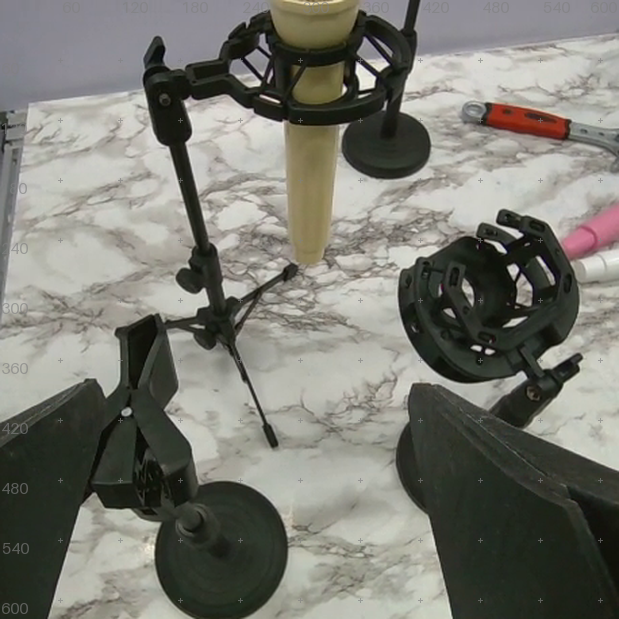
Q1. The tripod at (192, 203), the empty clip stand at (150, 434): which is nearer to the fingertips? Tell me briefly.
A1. Closest is the empty clip stand.

